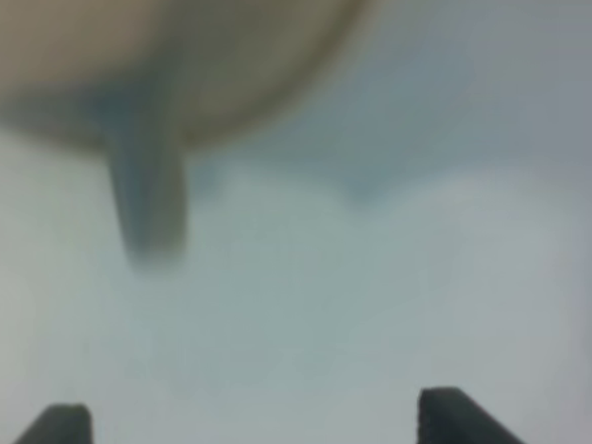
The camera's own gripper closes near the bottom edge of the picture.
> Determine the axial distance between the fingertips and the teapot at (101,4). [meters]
About 0.072 meters
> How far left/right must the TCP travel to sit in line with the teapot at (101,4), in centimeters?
Left by 2.8 centimeters
